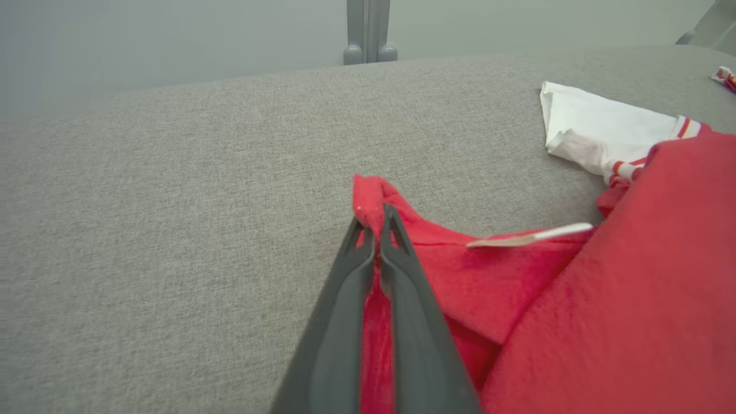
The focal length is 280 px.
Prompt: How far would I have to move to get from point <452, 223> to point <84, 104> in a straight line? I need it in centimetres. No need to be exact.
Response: 32

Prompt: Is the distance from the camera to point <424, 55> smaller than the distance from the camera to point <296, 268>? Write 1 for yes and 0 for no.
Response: 0

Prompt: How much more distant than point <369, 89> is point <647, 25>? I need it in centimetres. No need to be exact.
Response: 43

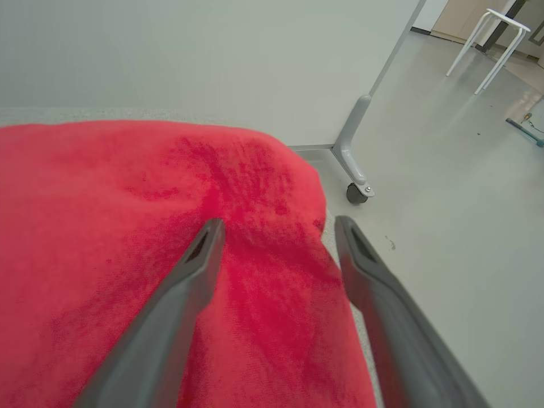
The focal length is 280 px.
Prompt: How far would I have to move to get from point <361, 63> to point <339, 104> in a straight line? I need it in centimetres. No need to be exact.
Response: 11

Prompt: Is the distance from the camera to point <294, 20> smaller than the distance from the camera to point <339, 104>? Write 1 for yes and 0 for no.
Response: 1

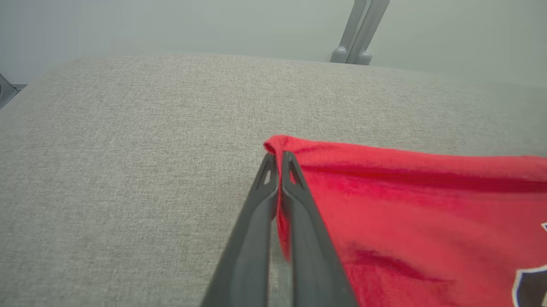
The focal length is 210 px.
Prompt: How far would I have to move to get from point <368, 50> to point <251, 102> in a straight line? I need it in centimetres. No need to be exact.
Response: 51

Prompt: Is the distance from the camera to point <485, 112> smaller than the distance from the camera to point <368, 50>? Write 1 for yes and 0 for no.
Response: 1

